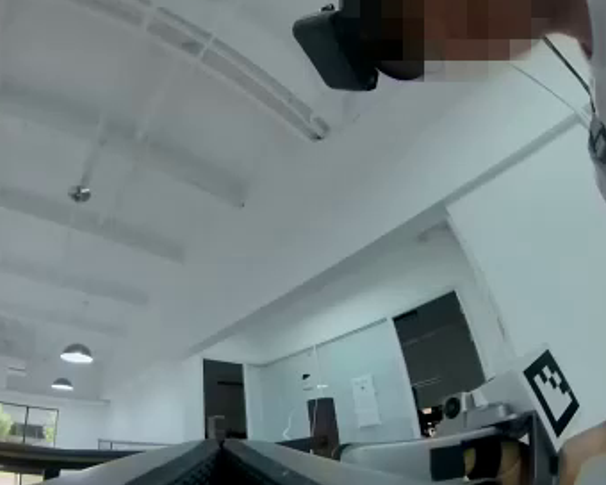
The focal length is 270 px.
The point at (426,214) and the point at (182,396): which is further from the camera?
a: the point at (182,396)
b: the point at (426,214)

a: the point at (182,396)

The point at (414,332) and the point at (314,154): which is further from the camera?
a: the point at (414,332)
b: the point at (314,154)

a: the point at (414,332)

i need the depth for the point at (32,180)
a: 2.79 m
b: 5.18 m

a: 2.79 m

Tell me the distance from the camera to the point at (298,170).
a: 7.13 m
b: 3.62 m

b: 3.62 m

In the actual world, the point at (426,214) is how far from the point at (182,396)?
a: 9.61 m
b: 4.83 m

b: 4.83 m

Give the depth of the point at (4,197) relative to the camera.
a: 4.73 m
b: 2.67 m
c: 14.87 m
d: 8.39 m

b: 2.67 m

